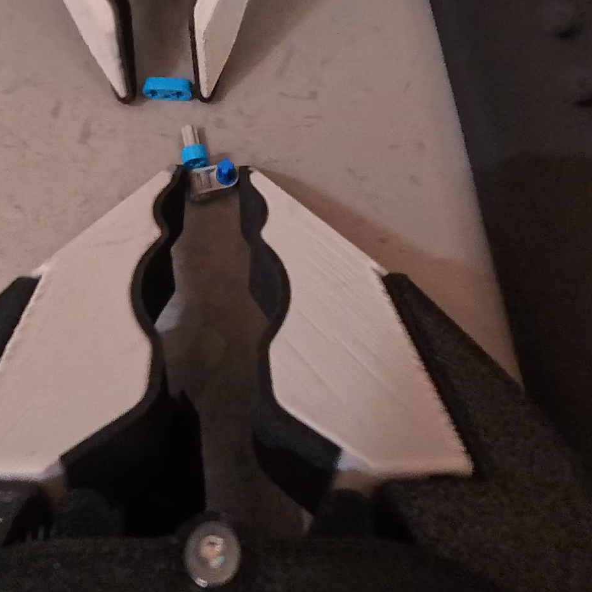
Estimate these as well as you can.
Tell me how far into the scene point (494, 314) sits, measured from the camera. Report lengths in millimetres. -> About 160 millimetres.
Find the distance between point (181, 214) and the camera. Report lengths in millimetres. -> About 137 millimetres.
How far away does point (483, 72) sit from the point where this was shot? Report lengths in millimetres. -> About 153 millimetres.
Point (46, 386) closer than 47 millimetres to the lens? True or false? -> False.
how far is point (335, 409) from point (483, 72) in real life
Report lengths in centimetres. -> About 12.4 centimetres.
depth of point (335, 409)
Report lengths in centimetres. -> About 7.5 centimetres.
